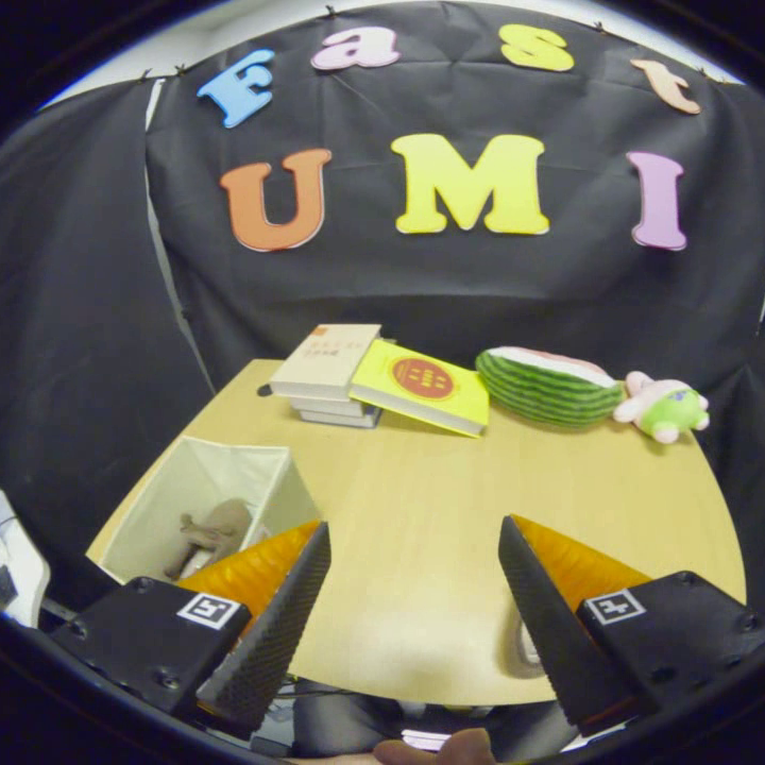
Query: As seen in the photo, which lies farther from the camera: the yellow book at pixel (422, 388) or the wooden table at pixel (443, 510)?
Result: The yellow book
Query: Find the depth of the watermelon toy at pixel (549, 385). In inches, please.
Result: ~23.7 in
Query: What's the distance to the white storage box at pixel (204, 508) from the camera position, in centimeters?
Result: ~45.7 cm
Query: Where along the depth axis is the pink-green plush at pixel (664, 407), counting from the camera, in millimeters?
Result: ~550 mm
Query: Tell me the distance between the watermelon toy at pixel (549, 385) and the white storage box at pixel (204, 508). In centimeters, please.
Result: ~64.2 cm
